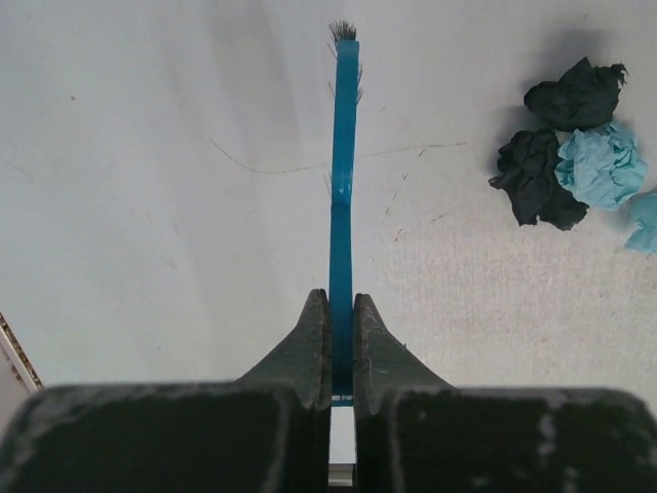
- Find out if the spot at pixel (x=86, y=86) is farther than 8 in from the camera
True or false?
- true
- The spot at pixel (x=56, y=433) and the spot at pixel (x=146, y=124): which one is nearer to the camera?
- the spot at pixel (x=56, y=433)
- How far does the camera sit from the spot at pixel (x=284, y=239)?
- 12.9 in
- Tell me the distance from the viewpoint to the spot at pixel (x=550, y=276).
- 12.3 in
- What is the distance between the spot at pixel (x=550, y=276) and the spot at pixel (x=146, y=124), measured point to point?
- 11.9 in
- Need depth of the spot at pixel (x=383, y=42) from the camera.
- 10.1 in
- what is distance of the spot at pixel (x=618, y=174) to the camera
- 10.4 in
